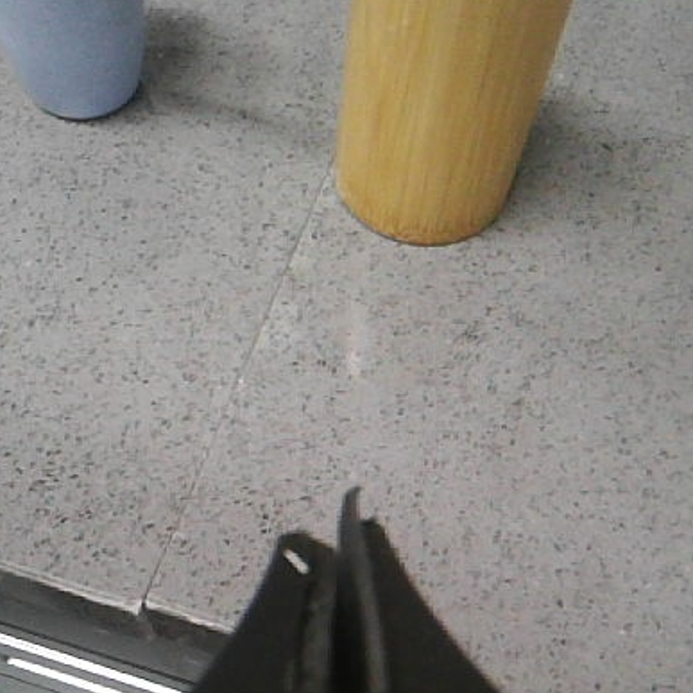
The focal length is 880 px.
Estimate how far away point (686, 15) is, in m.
0.48
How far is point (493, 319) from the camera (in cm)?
36.9
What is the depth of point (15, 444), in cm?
33.0
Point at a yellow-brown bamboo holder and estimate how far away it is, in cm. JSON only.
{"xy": [455, 25], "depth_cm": 29.3}
